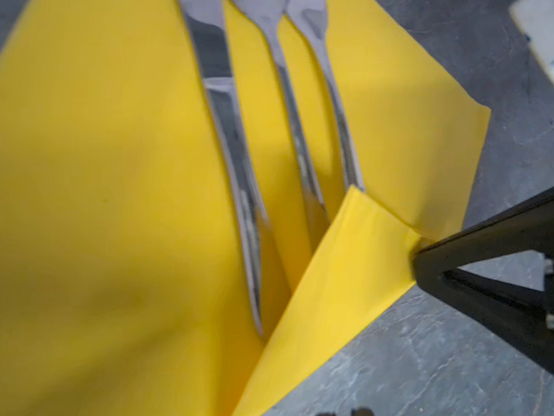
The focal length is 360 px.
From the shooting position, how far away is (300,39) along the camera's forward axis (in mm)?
158

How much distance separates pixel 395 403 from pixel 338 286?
2.86 inches

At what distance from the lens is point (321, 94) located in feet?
0.526

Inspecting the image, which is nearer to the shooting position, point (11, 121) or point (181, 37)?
point (11, 121)

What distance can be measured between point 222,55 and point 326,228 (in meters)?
0.075

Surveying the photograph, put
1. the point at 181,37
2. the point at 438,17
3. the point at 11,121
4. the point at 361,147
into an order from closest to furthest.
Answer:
the point at 11,121 < the point at 181,37 < the point at 361,147 < the point at 438,17

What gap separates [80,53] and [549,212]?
6.52 inches

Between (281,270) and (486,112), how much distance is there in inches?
6.40

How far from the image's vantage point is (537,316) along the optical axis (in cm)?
13.6

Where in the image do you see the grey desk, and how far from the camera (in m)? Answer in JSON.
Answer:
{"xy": [400, 413], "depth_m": 0.173}

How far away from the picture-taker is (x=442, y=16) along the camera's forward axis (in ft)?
0.650

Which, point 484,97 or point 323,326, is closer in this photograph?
point 323,326

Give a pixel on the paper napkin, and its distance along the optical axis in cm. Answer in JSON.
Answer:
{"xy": [64, 244], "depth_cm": 12.1}

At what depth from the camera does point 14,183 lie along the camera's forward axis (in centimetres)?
11.8

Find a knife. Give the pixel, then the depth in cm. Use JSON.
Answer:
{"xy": [229, 133], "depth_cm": 14.1}

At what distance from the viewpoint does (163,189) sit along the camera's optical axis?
133 mm

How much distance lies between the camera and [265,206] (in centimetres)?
14.7

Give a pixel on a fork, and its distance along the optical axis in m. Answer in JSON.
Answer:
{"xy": [309, 15], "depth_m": 0.158}

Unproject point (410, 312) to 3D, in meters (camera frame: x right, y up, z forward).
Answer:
(0.070, -0.051, 0.178)

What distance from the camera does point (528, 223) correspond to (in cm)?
12.2

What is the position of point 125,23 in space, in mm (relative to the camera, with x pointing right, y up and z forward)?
(-48, 56, 132)
